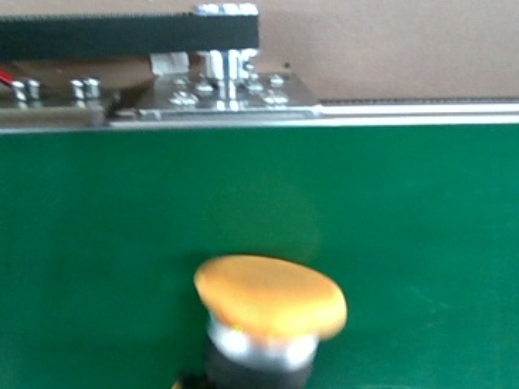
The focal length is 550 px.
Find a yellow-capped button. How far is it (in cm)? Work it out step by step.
Pixel: (275, 300)
Edge pixels: (195, 282), (345, 320)
Apparent size = √((345 - 195)² + (320 - 282)²) = 155 px
Physical size ≈ 4.2 cm
Depth = focal length · physical size / apparent size = 550 · 4.2 / 155 = 14.9 cm
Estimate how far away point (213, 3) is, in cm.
19.1
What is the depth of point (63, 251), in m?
0.152
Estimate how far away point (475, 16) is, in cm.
20.1
